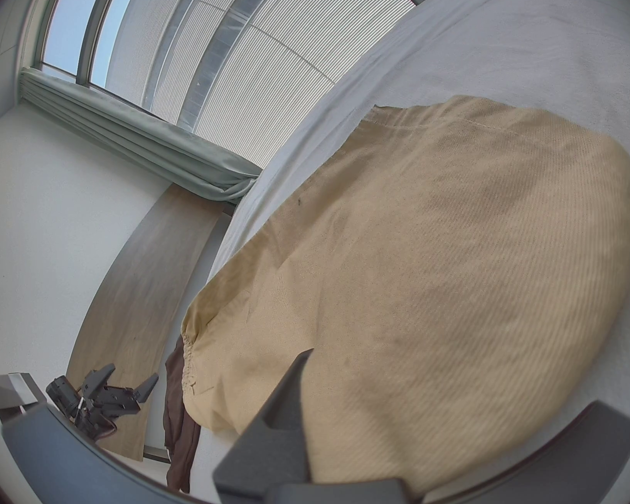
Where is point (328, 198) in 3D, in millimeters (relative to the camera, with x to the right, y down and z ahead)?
(12, -49, 179)

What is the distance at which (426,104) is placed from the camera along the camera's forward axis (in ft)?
0.445

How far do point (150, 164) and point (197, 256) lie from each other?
2.242 ft

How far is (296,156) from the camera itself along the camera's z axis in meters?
0.454

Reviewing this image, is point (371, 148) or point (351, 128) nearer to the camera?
point (371, 148)

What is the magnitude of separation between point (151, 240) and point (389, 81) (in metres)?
1.182

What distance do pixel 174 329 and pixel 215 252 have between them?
0.472 meters

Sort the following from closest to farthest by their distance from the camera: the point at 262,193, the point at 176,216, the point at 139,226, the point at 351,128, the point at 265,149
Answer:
the point at 351,128 → the point at 262,193 → the point at 139,226 → the point at 176,216 → the point at 265,149

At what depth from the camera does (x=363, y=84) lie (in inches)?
12.78

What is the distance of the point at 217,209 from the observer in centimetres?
120.5

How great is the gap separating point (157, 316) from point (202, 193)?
0.751m

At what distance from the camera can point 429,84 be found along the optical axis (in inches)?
5.64

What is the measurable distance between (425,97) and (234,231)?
0.817 m

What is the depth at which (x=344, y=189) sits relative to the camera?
0.168 metres

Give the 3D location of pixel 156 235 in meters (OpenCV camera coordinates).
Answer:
(-0.851, -0.083, 0.903)

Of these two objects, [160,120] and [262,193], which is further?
[160,120]

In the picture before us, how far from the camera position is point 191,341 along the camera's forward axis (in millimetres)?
284

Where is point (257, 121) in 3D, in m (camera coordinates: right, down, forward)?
(-0.365, -0.810, 1.084)

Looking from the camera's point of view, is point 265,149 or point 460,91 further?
point 265,149

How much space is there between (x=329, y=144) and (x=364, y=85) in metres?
0.177

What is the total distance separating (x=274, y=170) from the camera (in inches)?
28.37

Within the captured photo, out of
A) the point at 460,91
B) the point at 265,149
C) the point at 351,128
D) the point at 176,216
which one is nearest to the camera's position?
the point at 460,91

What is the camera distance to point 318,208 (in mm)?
185
